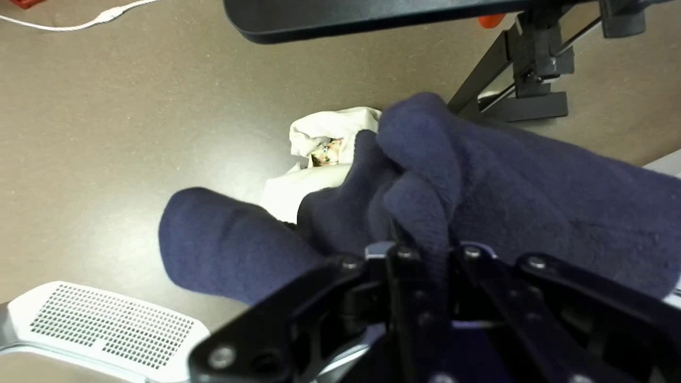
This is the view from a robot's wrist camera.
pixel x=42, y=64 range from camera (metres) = 1.36
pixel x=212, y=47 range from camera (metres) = 1.30
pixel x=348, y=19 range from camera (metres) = 0.22
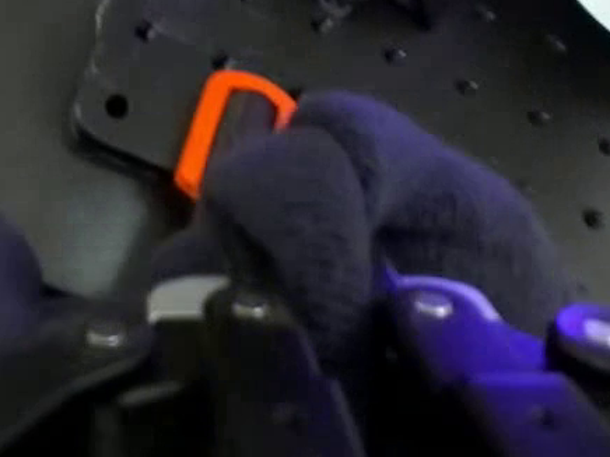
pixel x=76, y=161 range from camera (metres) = 0.32
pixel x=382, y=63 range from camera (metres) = 0.37
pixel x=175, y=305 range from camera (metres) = 0.13
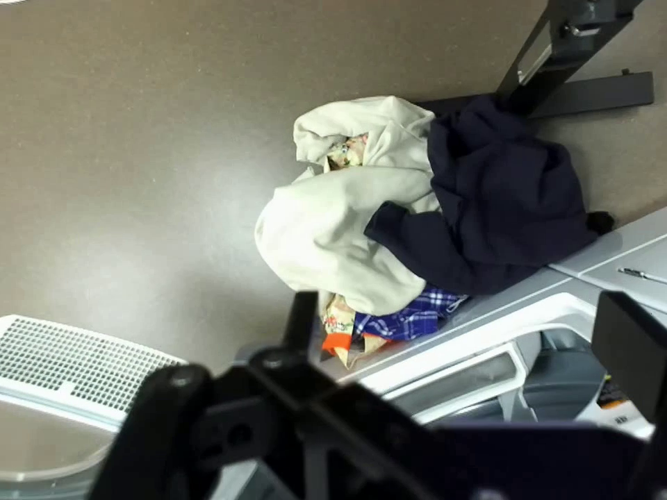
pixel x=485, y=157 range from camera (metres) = 0.99
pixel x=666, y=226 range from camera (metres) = 0.93
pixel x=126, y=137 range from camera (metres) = 1.38
